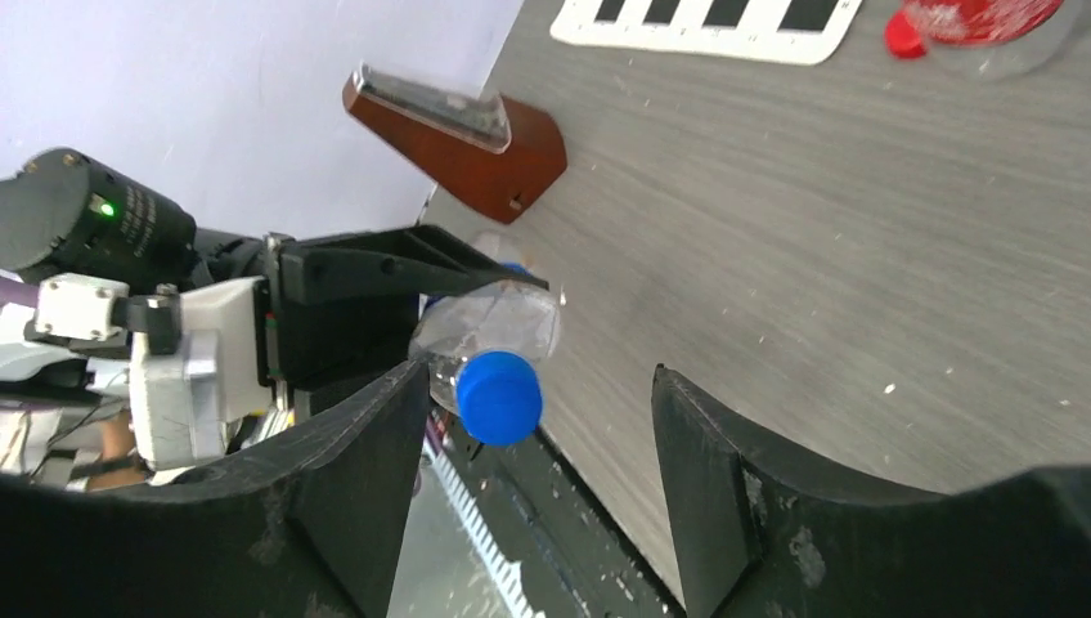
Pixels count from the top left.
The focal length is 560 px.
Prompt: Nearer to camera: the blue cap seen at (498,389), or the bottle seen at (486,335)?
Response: The blue cap.

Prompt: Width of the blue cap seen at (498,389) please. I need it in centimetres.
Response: 2.8cm.

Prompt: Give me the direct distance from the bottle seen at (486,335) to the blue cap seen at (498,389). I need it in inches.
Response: 2.5in.

